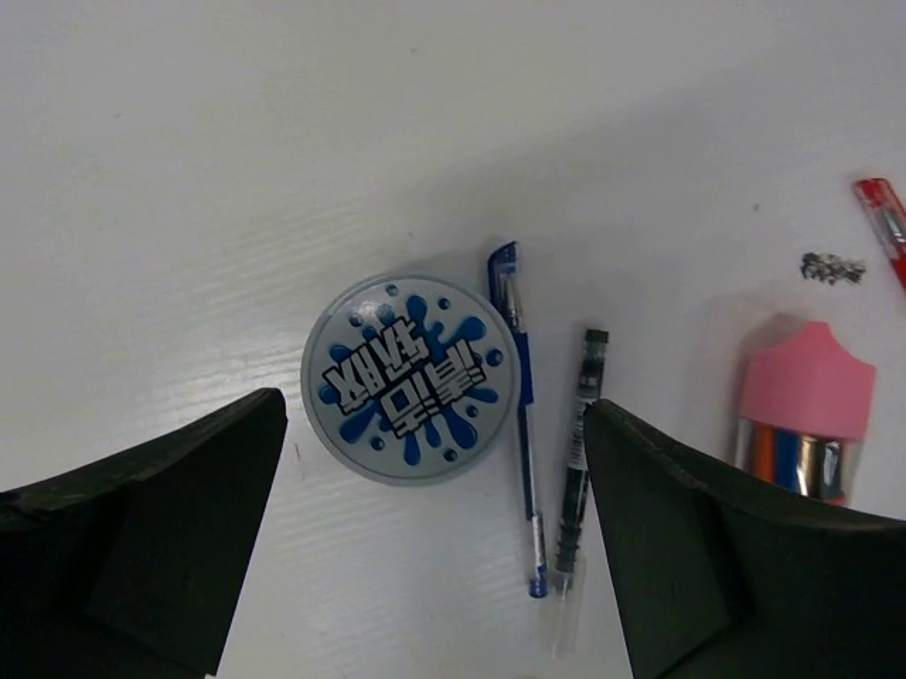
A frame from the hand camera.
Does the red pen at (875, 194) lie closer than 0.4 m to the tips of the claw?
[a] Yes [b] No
[a] Yes

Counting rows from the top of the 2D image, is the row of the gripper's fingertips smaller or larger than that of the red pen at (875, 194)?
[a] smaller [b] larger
[b] larger

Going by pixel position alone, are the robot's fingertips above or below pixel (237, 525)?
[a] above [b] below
[a] above

